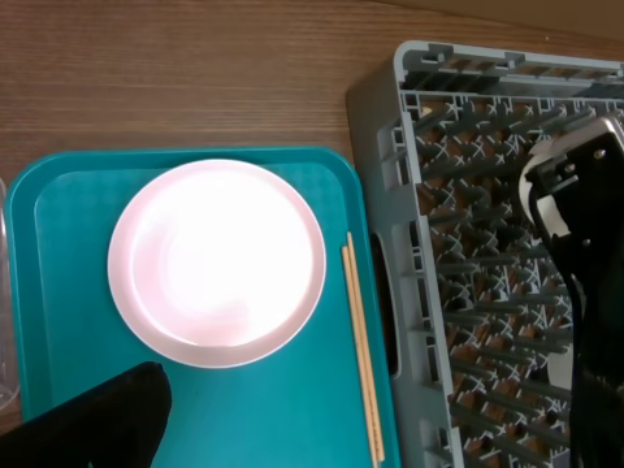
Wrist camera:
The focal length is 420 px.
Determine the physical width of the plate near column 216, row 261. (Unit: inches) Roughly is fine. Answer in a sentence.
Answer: The breadth of the plate near column 216, row 261 is about 7 in.
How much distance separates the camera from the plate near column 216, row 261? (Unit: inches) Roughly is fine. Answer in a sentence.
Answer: The distance between the lens and the plate near column 216, row 261 is 15 in.
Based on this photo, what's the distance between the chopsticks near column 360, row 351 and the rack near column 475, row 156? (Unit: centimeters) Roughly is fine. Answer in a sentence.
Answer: The rack near column 475, row 156 lies at a distance from the chopsticks near column 360, row 351 of about 27 cm.
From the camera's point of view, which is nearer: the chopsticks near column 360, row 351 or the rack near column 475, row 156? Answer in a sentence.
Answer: Of the chopsticks near column 360, row 351 and the rack near column 475, row 156, the shallower in depth is the chopsticks.
